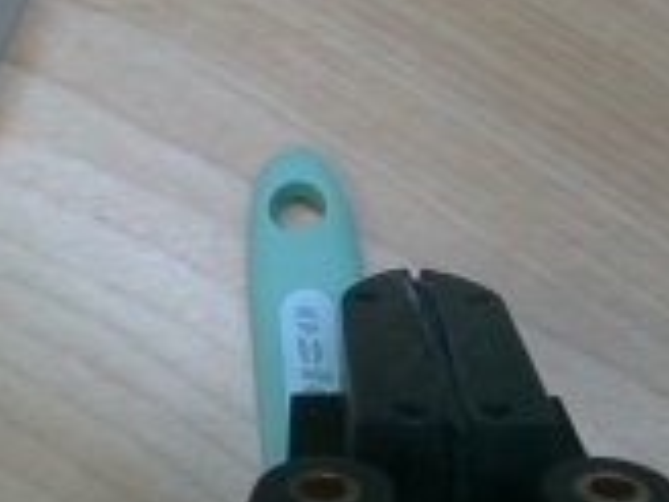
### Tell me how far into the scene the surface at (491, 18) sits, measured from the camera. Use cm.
13.5 centimetres.

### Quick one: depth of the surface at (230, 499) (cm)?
11.3 centimetres.

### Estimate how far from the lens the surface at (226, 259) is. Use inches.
4.9 inches.

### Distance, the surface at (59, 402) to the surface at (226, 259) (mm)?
30 millimetres.

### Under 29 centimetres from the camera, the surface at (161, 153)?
Yes.

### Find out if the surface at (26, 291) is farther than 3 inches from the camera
Yes.

